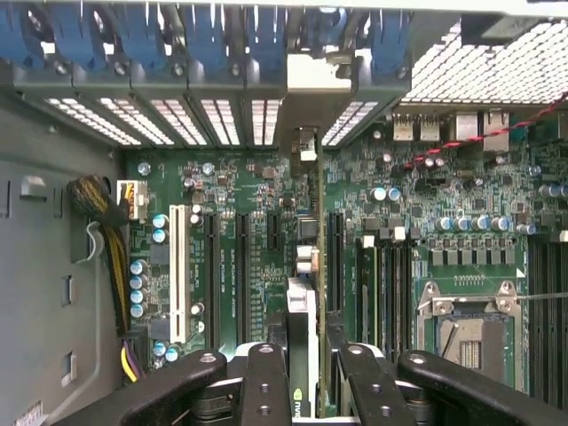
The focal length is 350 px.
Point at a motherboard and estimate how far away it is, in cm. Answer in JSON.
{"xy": [430, 239], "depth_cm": 24.1}
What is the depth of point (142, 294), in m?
0.223
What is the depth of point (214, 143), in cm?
21.6
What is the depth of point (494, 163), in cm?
23.6
